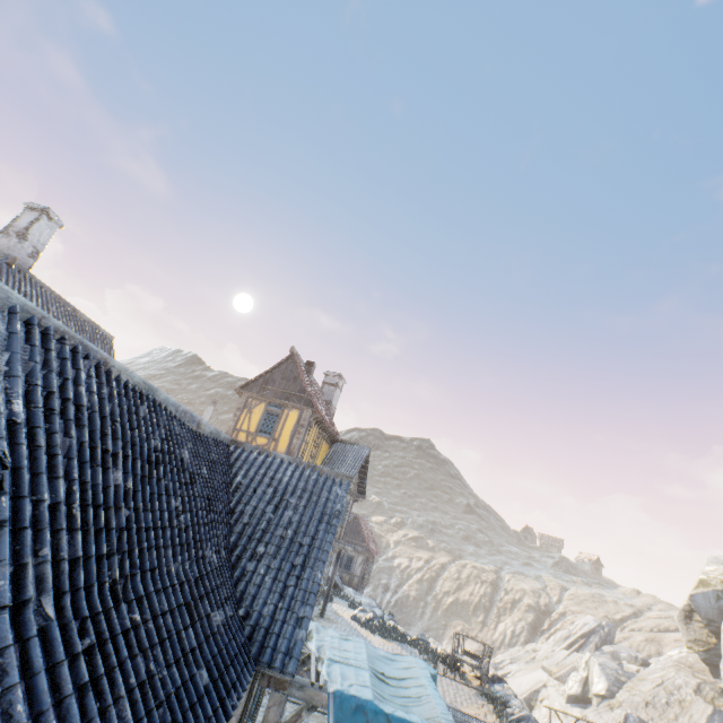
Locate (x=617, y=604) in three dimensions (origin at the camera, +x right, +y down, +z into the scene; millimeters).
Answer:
(42933, 40848, 60656)

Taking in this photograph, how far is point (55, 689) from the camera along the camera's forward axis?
220 cm

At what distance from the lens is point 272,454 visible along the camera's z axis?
8.61 metres

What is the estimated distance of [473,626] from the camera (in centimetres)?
5212

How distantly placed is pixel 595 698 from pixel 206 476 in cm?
4442

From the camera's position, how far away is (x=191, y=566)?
4.76 m

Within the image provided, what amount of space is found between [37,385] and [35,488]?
85 cm

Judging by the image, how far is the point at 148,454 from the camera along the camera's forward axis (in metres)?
4.56

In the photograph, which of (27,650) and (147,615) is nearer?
(27,650)

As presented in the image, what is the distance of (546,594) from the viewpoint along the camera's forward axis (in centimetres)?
6341

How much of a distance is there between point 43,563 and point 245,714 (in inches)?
213

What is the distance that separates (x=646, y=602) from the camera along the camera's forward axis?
2547 inches

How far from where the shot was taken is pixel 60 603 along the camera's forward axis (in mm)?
2523

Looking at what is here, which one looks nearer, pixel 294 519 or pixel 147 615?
pixel 147 615

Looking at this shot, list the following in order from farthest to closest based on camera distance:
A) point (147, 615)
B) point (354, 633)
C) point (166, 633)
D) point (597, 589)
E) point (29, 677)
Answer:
point (597, 589), point (354, 633), point (166, 633), point (147, 615), point (29, 677)

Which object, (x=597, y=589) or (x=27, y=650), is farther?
(x=597, y=589)

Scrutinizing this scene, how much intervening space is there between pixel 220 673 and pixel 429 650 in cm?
2194

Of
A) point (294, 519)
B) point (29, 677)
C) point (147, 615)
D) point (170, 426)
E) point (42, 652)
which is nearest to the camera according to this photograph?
point (29, 677)

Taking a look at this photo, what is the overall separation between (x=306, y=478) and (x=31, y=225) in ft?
44.7

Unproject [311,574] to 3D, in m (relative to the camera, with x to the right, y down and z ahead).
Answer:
(-0.89, 3.79, 6.43)

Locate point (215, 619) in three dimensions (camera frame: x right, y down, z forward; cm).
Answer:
(-190, 335, 469)

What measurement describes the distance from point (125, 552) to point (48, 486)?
1.08 metres

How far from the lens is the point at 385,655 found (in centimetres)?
830
